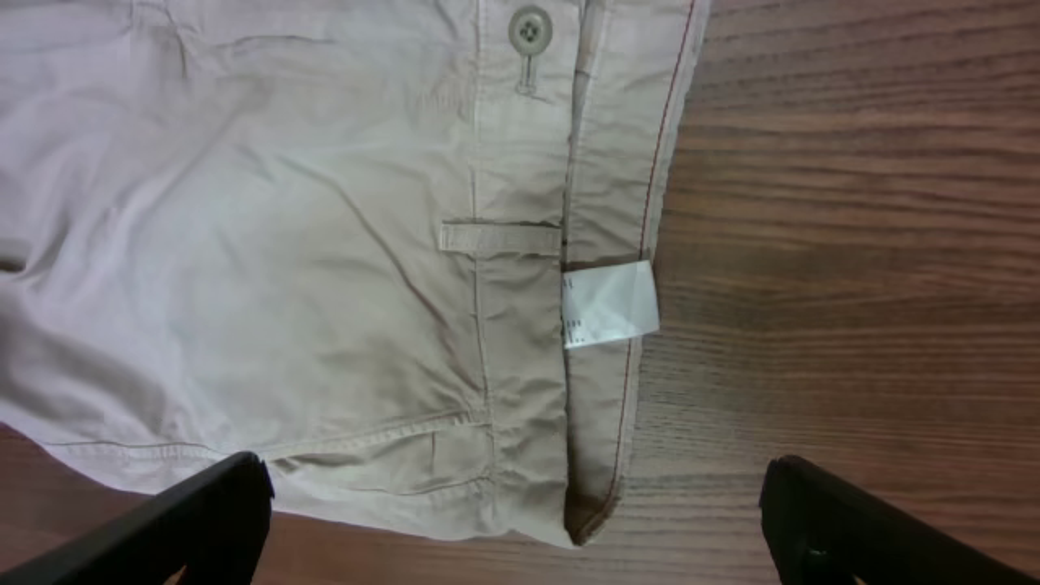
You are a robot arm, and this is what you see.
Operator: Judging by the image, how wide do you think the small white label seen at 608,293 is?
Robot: Looks like 4 cm.
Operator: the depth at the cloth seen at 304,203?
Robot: 27 cm.
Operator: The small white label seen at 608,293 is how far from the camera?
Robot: Approximately 24 cm.
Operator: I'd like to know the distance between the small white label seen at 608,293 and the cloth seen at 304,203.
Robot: It comes to 16 cm.
